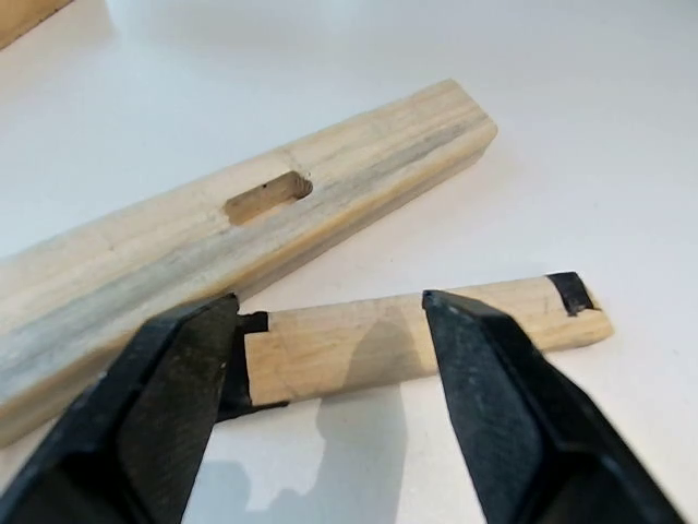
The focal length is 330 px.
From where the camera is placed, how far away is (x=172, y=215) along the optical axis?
11.5 centimetres

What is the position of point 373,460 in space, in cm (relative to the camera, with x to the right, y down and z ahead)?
(1.0, 6.0, 11.1)

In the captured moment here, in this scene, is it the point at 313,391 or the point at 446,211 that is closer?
the point at 313,391

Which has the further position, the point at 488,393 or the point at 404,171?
the point at 404,171

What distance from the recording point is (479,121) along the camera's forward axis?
156 mm

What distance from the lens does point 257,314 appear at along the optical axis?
11.4 centimetres

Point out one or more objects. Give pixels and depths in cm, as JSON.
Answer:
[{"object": "short crossbar", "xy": [405, 340], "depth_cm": 11.5}]

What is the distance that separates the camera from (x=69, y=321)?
0.095 m

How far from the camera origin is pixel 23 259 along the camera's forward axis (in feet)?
0.333

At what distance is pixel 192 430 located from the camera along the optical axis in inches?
2.82

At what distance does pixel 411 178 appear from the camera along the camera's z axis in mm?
138

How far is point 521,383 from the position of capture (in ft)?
0.191

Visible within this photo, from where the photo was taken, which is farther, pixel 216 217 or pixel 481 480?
pixel 216 217

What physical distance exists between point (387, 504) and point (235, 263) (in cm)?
9.2

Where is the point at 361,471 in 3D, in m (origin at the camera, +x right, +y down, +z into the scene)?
(0.006, 0.063, 0.109)

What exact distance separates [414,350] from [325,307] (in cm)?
3.5

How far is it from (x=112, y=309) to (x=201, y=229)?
0.118 feet
